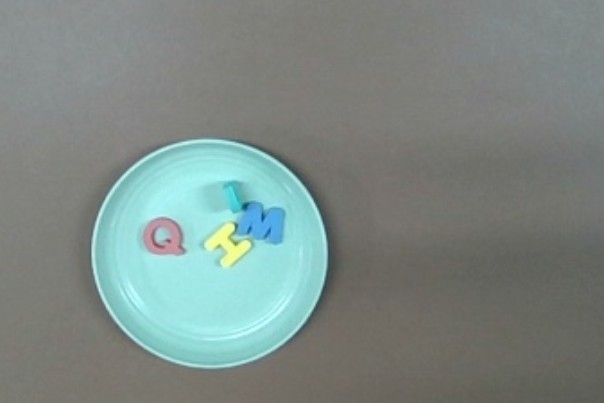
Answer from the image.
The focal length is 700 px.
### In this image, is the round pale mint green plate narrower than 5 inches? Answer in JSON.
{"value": false}

